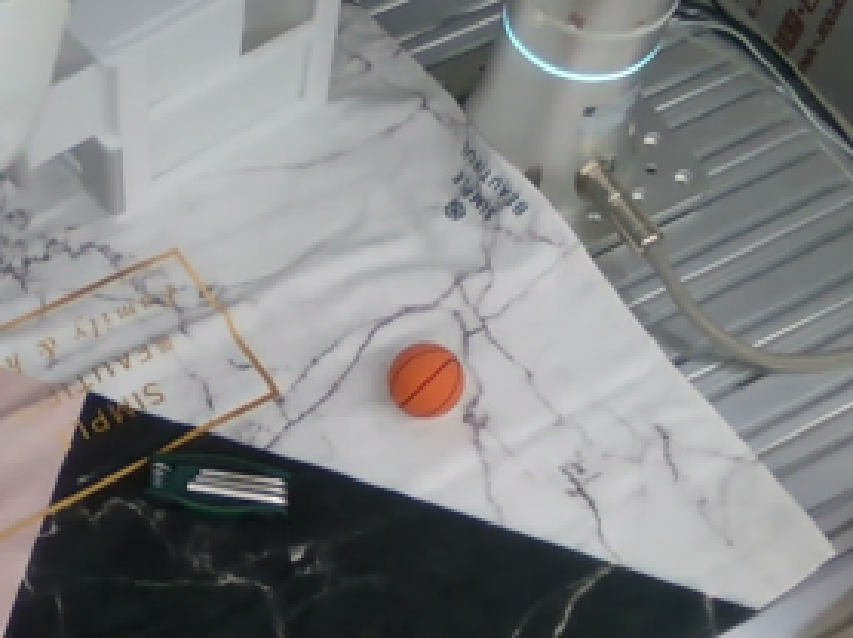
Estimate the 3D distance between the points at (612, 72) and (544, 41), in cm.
5.9
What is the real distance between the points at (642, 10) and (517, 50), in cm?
10.7
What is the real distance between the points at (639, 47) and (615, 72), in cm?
2.5
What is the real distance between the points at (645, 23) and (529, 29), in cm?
8.5
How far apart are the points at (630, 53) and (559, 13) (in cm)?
6.9
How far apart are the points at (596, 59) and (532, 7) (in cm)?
6.3
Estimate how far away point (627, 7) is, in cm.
101.8
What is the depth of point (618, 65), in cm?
107.4
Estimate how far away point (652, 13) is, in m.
1.03
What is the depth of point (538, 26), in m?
1.06
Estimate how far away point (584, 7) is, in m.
1.02
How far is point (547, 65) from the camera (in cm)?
108.4
